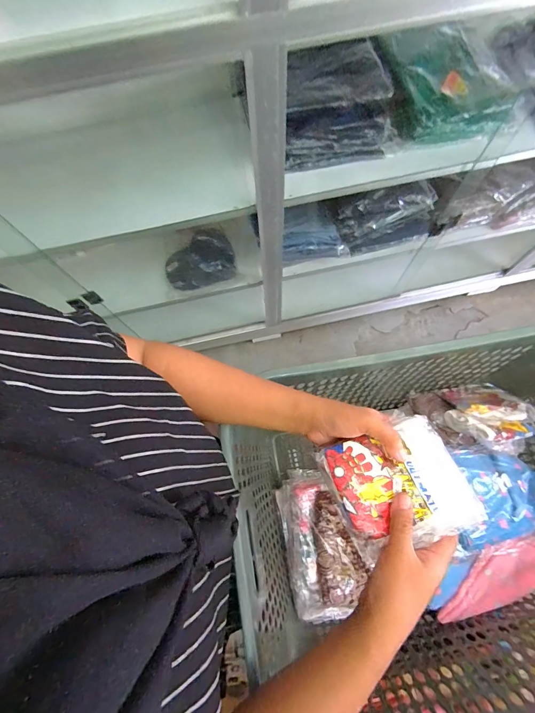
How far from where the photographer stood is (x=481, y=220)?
1047mm

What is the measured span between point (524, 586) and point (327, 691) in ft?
1.572

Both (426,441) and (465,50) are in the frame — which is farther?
(465,50)

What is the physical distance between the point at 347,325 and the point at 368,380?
3.212ft

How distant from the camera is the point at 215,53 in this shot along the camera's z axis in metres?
0.427

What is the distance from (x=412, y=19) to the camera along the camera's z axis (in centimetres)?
43.5

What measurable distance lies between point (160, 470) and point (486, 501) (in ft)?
1.670

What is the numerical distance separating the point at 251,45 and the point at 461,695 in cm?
85.6

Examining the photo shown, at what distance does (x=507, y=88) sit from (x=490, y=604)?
1.070m

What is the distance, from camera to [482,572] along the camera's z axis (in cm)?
50.6

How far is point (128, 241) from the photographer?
1.076 metres

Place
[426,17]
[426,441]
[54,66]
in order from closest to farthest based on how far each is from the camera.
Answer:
[426,441] → [54,66] → [426,17]

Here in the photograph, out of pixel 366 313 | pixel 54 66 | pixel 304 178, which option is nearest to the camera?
pixel 54 66

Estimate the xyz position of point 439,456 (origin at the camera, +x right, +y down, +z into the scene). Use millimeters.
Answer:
(172, 99, 324)

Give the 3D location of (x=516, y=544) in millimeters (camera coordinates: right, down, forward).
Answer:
(382, 289, 500)

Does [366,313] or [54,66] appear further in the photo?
[366,313]

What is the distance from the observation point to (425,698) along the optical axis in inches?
15.69

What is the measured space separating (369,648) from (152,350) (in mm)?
347

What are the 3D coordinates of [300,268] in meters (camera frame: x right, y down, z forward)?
(0.106, -0.286, 1.056)

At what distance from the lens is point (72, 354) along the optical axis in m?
0.240

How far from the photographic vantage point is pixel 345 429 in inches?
13.50

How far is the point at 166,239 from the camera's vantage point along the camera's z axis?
3.497 ft

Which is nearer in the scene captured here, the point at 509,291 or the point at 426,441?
the point at 426,441
